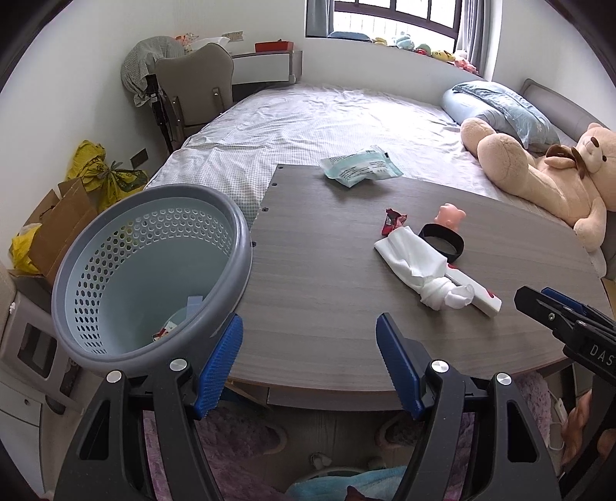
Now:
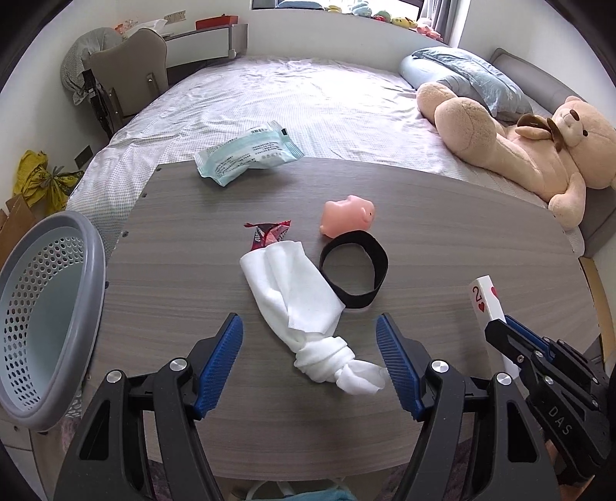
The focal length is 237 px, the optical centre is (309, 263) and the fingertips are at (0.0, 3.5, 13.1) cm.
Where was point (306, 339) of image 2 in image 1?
[424, 282]
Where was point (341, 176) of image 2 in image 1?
[427, 192]
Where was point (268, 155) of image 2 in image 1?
[381, 170]
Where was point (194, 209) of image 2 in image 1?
[327, 199]
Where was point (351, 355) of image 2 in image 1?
[452, 285]
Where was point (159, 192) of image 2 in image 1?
[288, 184]
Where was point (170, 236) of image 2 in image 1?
[313, 215]
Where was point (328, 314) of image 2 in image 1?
[435, 265]
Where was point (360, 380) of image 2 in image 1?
[458, 297]
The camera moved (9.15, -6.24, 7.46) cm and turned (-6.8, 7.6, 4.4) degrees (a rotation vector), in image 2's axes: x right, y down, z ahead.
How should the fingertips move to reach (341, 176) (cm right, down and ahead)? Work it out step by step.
In image 1: (427, 192)
Lens distortion: too large to triangulate
Depth by eye ~ 25.3 cm
Right of the camera ~ 3.7 cm
Down from the camera ~ -9.7 cm
Offset = (right, down, depth) - fingertips = (3.7, -9.7, 25.3) - (0.0, 3.5, 13.1) = (3.7, -13.2, 12.2) cm
Between the fingers? no
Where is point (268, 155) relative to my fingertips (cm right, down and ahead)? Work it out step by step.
In image 1: (381, 170)
Lens distortion: too large to triangulate
Depth by eye ~ 22.5 cm
Right of the camera ~ -4.1 cm
Down from the camera ~ -11.1 cm
Offset = (right, down, depth) - fingertips = (-4.1, -11.1, 22.5) - (0.0, 3.5, 13.1) = (-4.1, -14.6, 9.4) cm
Between the fingers? no
